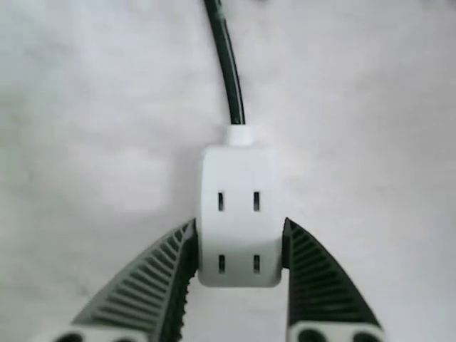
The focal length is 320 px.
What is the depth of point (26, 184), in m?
0.12
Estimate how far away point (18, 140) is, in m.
0.11
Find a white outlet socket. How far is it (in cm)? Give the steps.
Position in the image: (239, 214)
Opposite edges: (240, 145), (240, 286)
Size in the image = 286 - 145 = 141 px
Physical size: about 4.9 cm
Depth = focal length * physical size / size in the image = 320 * 4.9 / 141 = 11.1 cm
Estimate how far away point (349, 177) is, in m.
0.12
